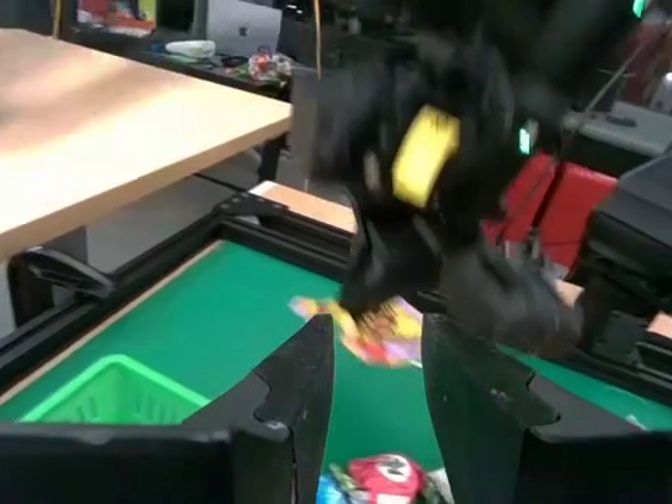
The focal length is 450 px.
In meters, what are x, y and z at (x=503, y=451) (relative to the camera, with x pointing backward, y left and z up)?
(-0.063, -0.023, -0.028)

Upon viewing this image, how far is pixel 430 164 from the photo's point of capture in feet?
0.58

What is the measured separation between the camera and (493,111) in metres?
0.18

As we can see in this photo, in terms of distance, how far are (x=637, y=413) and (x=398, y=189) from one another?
0.31 m

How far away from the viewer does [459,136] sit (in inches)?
7.06

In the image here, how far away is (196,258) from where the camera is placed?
0.40 meters

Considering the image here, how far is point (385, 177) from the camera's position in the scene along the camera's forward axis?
175mm

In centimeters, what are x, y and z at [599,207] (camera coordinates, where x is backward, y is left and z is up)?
(-35.1, -20.1, 3.4)

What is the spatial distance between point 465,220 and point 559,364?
0.25m

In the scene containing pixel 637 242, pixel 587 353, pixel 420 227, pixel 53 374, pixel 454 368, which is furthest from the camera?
pixel 587 353

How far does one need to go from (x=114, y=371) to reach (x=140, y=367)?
13 millimetres

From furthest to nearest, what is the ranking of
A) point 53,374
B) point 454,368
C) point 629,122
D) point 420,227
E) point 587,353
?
point 629,122 > point 587,353 > point 53,374 > point 420,227 > point 454,368

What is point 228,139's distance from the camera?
644 mm

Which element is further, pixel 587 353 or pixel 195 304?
pixel 587 353

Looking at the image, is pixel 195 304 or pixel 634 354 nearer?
pixel 195 304

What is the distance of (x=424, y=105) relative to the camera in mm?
172

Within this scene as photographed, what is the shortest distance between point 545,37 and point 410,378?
0.775ft

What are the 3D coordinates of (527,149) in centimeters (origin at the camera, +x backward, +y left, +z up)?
(-18.6, -7.7, 4.2)

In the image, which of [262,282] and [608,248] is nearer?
[608,248]

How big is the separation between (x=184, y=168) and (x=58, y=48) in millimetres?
638

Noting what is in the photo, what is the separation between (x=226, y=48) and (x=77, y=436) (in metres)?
2.11

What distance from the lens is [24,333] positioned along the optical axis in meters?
0.27

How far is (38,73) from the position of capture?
2.389 feet
